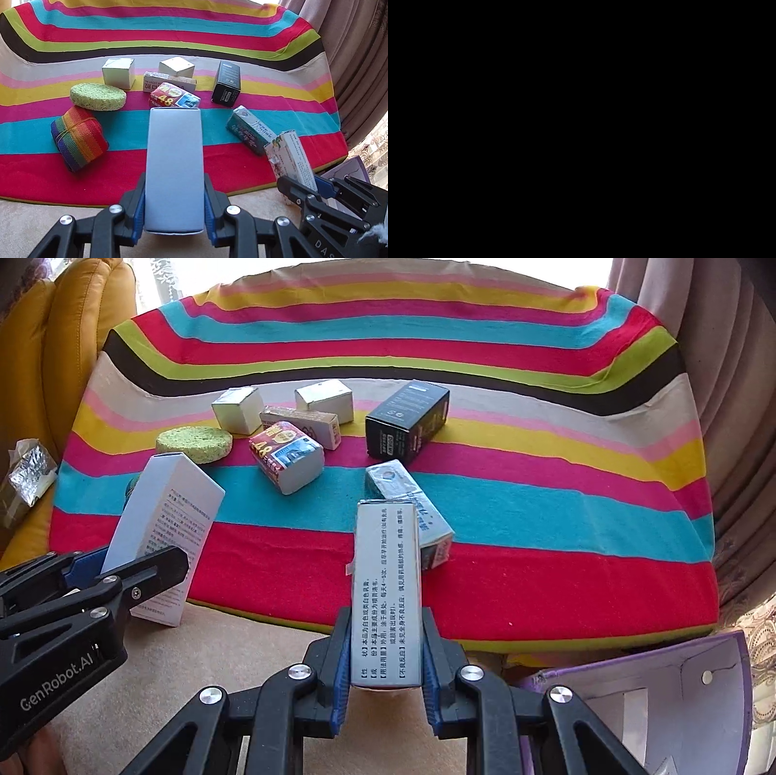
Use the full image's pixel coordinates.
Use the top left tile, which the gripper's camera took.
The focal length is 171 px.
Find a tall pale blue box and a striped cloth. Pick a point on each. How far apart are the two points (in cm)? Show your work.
Tall pale blue box: at (174, 165), depth ≈ 10.2 cm
Striped cloth: at (145, 43), depth ≈ 37.0 cm
Difference across the image ≈ 24.8 cm
Depth difference = 37.0 − 10.2 = 26.8 cm
Straight-line distance = √(difference across the image² + depth difference²) = √(24.8² + 26.8²) = 36.5 cm
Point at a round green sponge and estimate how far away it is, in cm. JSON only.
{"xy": [98, 96], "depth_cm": 18.2}
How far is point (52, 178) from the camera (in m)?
0.16
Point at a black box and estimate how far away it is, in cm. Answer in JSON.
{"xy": [226, 83], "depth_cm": 23.7}
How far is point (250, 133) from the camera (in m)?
0.21
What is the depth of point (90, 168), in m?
0.17
